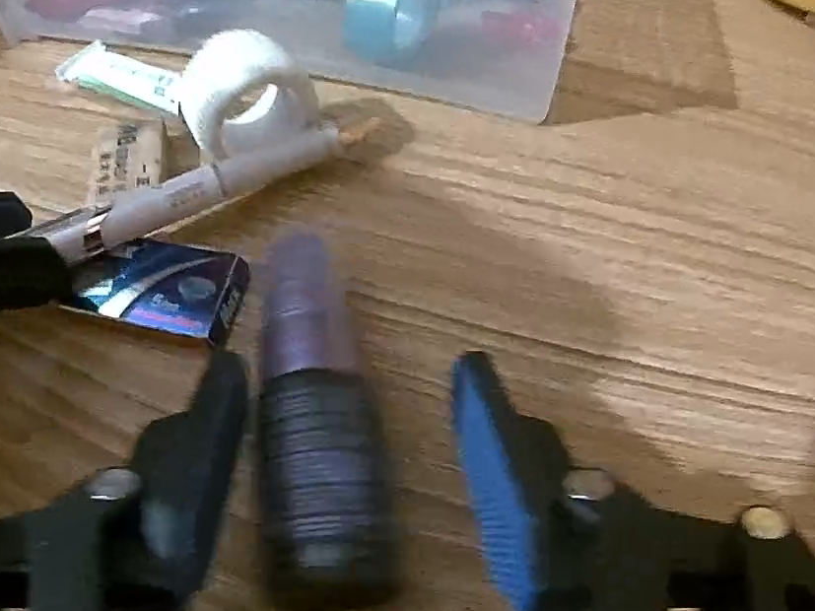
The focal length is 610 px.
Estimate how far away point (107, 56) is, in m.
0.223
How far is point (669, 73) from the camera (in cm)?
21.6
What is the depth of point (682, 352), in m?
0.137
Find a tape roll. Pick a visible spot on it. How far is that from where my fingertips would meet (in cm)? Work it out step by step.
Where the fingertips would meet: pixel (349, 388), depth ≈ 12.9 cm
Tape roll: pixel (237, 61), depth ≈ 16.2 cm
Forward = object depth - fingertip depth = 16.2 - 12.9 = 3.3 cm
Right of the fingertips ≈ -3.0 cm
Down from the fingertips ≈ -8.0 cm
Distance = √(forward² + right² + down²) = √(3.3² + (-3.0)² + (-8.0)²) = 9.2 cm
